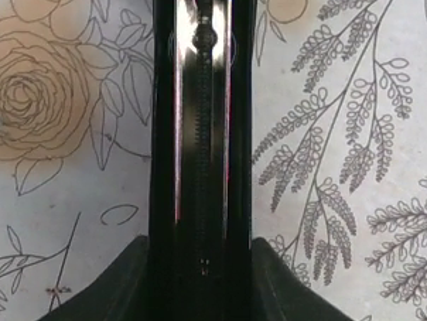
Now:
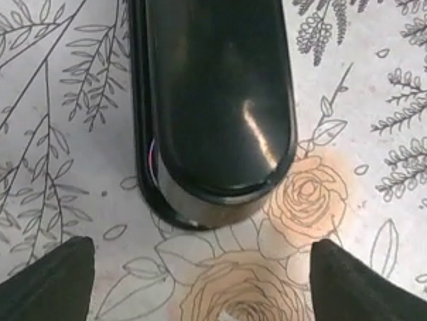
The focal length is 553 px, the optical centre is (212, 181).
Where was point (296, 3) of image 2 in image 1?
hidden
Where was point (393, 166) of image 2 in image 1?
out of view
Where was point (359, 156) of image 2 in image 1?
out of view
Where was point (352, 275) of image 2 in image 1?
on the gripper
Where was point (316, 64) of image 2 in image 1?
out of view
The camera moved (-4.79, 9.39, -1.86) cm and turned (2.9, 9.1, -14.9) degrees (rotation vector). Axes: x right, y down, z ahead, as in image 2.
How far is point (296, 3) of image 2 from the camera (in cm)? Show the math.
In image 1: hidden, so can't triangulate
Estimated depth ≈ 17.1 cm
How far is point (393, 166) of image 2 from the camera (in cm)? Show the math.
In image 1: out of view, so can't triangulate
Estimated depth ≈ 17.4 cm
